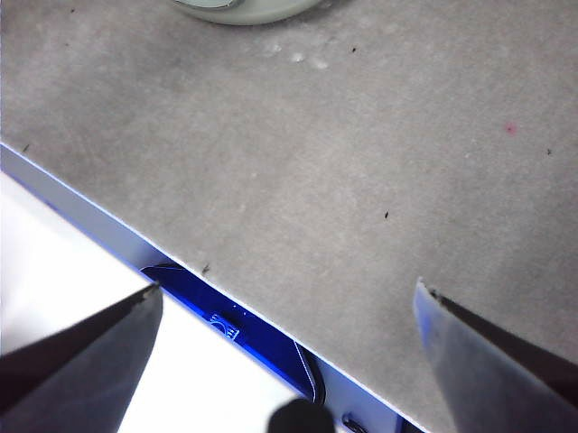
- How long would a straight line from pixel <362, 325> to pixel <300, 226> be in centimeters?
- 10 centimeters
- How long would a straight line from pixel <550, 363> to pixel <130, 156> be in centimeters?
- 37 centimeters
- How long would a straight line from pixel <274, 227> to pixel <194, 353> be in centimeters?
- 12 centimeters
- Estimate depth: pixel <456, 184>. Measure in centimeters.
- 35 centimeters
- what depth is pixel <130, 156> at
Measure in centimeters.
- 38 centimeters
- Estimate the camera's range to pixel <300, 226>. Measure in centimeters.
- 35 centimeters
- Give the depth of pixel <274, 227> relative to the camera. Measure in centimeters.
- 35 centimeters
- Estimate how far from the lens pixel <550, 363> is. Measure in centimeters.
- 9 centimeters
